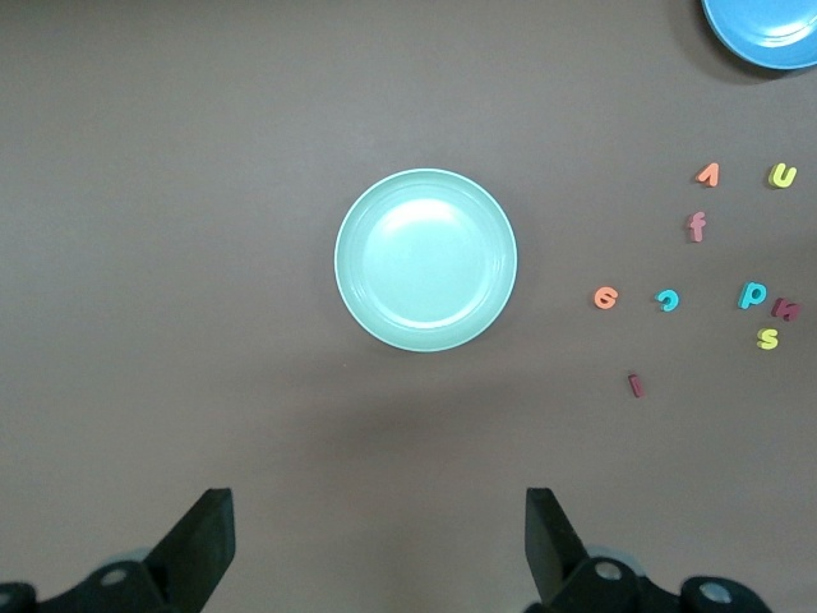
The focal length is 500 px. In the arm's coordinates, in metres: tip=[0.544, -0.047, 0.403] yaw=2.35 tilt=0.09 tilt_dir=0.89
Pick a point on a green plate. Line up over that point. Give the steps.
Green plate: at (427, 245)
Spot straight below the gripper: (399, 304)
Offset right in the image ~ 0.032 m
Offset up in the image ~ 0.065 m
Image right, in the arm's axes = (cos(yaw), sin(yaw)) = (cos(2.35), sin(2.35)) = (-0.703, 0.711)
Image up, in the arm's axes = (-sin(yaw), cos(yaw)) = (-0.711, -0.703)
Move = offset right * image right + offset up * image up = 0.032 * (-0.703, 0.711) + 0.065 * (-0.711, -0.703) = (-0.069, -0.023) m
New position = tip + move = (0.544, -0.047) + (-0.069, -0.023) = (0.475, -0.070) m
Length of the move = sqrt((-0.069)**2 + (-0.023)**2) = 0.073 m
Already lined up (within 0.02 m)? 0.073 >= 0.02, so no
